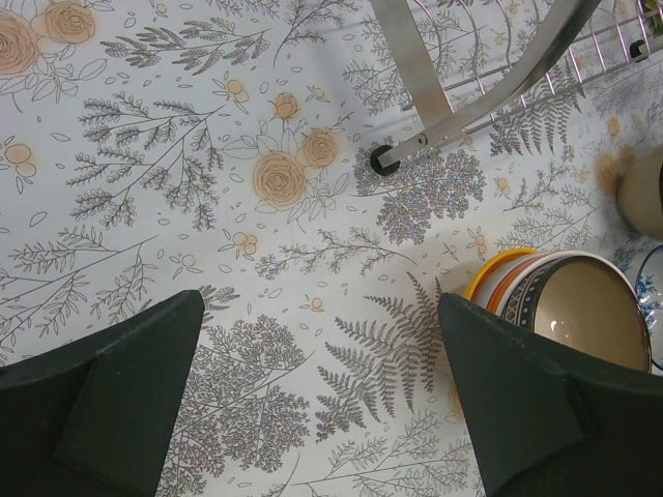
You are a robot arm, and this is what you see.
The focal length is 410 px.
the dish rack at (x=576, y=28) forward separation from the gripper tips along the approach axis:
3.9 inches
the floral table cover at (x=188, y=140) forward separation from the gripper tips along the approach axis:
5.8 inches
lateral move to align with the floral table cover:
3.5 inches to the left
the dish rack horizontal offset from tool tip:
4.2 inches to the right
